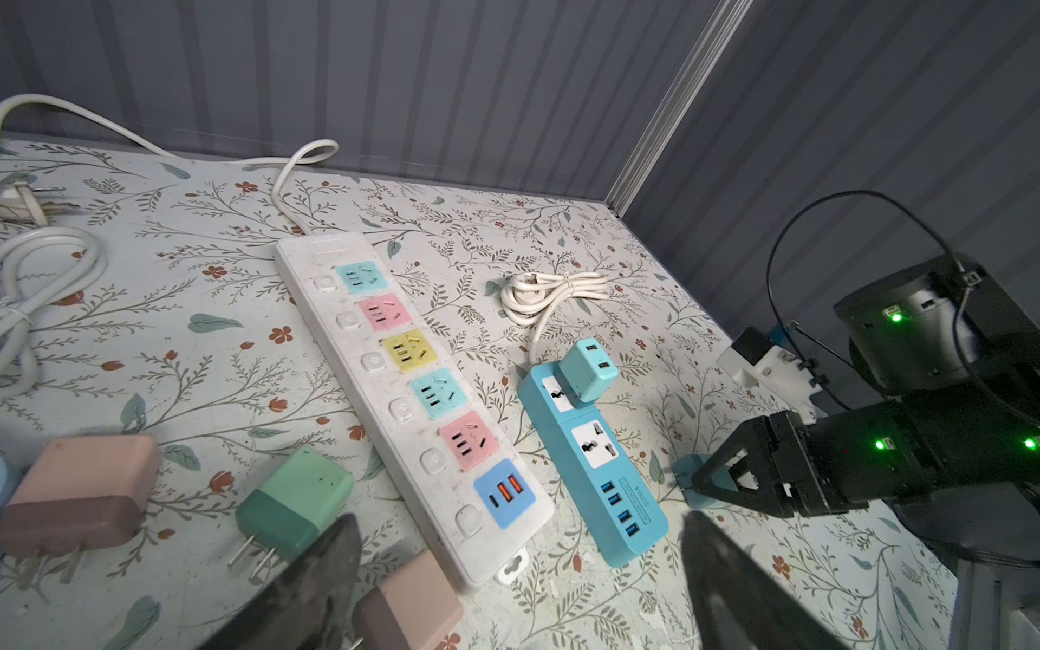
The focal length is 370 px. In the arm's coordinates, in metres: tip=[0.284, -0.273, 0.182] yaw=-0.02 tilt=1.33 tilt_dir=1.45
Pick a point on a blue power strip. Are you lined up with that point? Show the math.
Blue power strip: at (619, 508)
Going straight down, the gripper lands: below the image
Error right in the image ~ 0.137 m
Error up in the image ~ 0.083 m
Image right, in the arm's axes = (cos(yaw), sin(yaw)) = (cos(-0.02), sin(-0.02)) = (1.000, -0.020)
Image up, in the arm's axes = (-sin(yaw), cos(yaw)) = (0.020, 1.000)
Move = error right * image right + error up * image up = 0.137 * (1.000, -0.020) + 0.083 * (0.020, 1.000) = (0.139, 0.080) m
New position = tip + move = (0.284, -0.273) + (0.139, 0.080) = (0.423, -0.193) m
Length of the move = sqrt(0.139**2 + 0.080**2) = 0.160 m
Lined up (within 0.02 m)? 0.160 >= 0.02, so no
